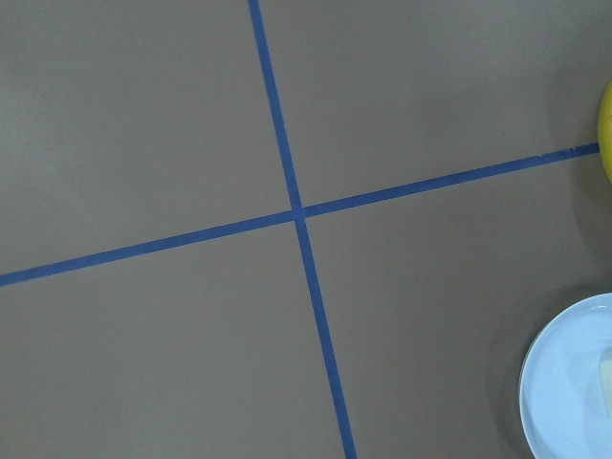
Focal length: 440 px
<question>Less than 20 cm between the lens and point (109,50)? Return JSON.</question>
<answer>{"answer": false}</answer>
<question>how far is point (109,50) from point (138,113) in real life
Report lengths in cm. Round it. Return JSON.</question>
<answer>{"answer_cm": 7}</answer>
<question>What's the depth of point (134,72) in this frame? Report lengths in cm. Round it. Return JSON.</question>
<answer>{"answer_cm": 42}</answer>
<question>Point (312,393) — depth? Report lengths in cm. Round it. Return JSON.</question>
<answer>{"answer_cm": 40}</answer>
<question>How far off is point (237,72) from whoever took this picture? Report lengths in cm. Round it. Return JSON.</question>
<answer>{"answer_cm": 42}</answer>
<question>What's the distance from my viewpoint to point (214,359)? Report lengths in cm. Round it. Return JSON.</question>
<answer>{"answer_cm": 40}</answer>
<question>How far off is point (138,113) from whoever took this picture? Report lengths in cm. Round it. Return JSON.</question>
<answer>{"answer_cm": 42}</answer>
